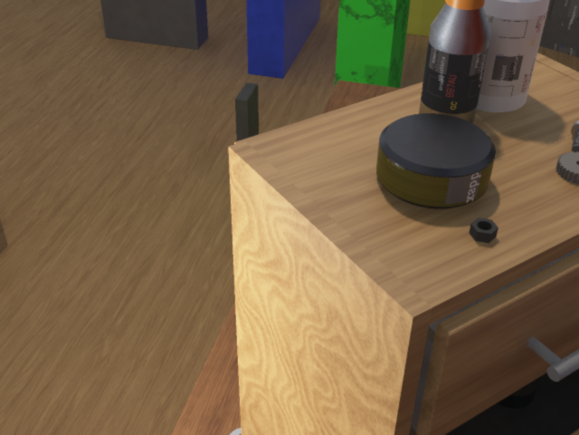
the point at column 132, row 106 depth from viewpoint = 3362 millimeters.
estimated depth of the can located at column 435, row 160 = 517 millimeters.
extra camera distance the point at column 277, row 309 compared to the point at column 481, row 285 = 146 millimeters.
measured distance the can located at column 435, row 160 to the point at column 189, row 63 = 3337 millimeters.
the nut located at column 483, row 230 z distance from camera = 498 millimeters.
